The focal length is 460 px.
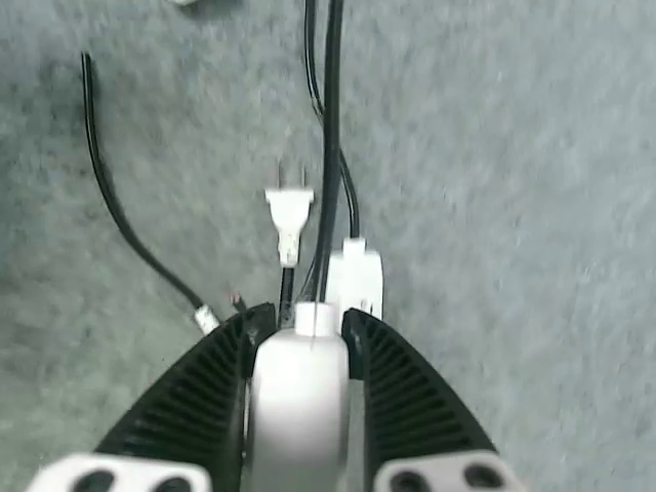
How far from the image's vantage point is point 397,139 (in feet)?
0.84

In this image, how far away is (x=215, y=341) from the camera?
111 millimetres

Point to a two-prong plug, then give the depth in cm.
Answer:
[289,210], 24.2 cm

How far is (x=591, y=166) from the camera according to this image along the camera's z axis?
0.998 ft

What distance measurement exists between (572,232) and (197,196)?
238 mm

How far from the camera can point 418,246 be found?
27.1 centimetres

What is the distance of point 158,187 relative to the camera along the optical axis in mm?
222

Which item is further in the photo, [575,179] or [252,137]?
[575,179]

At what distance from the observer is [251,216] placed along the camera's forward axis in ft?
0.78

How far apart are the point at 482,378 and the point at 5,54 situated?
0.30m

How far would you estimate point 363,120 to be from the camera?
25.0 centimetres

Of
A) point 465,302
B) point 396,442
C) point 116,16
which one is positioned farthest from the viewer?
point 465,302

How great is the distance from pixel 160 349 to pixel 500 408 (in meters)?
0.22

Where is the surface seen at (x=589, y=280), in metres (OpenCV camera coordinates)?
(0.171, 0.023, 0.316)

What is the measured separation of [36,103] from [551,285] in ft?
1.00

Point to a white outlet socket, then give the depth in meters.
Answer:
(298, 401), 0.109 meters

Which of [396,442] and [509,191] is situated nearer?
[396,442]

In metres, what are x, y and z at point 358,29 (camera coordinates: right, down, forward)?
(0.010, -0.113, 0.242)

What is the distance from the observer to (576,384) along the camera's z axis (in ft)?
1.06
